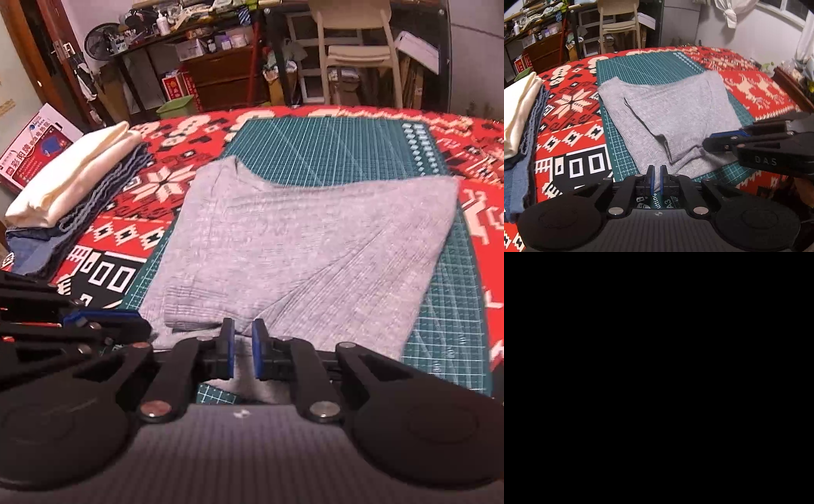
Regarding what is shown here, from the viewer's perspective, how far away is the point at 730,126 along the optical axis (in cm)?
22.6

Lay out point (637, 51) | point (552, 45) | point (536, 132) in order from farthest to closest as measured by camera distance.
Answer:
1. point (552, 45)
2. point (637, 51)
3. point (536, 132)

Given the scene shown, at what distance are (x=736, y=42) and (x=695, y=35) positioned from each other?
0.592 meters

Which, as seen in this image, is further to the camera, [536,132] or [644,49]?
[644,49]

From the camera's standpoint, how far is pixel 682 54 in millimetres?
439

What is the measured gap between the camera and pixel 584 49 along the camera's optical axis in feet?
4.610

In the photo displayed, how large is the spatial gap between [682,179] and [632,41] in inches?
65.87

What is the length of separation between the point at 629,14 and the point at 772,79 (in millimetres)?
1584

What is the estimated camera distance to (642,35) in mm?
1398

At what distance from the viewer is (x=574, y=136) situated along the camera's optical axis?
0.214m

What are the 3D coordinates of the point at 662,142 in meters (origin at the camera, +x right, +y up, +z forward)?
(0.004, -0.009, 0.198)

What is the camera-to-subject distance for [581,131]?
22.1cm

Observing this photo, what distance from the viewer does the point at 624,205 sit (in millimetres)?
63

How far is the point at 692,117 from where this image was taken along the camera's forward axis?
0.226 m

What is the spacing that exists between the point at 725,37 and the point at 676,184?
1.762 metres

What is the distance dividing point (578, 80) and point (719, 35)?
1.670m

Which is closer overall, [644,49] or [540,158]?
[540,158]

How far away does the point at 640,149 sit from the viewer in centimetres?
19.2

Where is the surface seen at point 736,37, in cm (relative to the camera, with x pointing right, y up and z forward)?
(81.0, 102.8, 109.6)

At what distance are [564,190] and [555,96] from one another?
9.37 inches

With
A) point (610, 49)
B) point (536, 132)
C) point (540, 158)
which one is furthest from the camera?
point (610, 49)

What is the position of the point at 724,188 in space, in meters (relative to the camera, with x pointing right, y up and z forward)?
(0.040, -0.032, 0.079)
